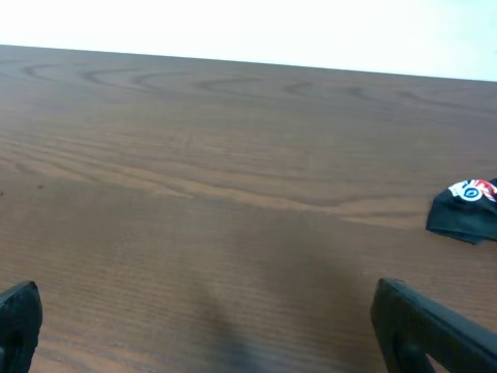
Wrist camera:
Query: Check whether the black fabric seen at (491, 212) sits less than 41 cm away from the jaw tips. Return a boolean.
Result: true
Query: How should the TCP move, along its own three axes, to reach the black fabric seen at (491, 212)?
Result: right: 24.8 cm, down: 7.1 cm, forward: 18.3 cm
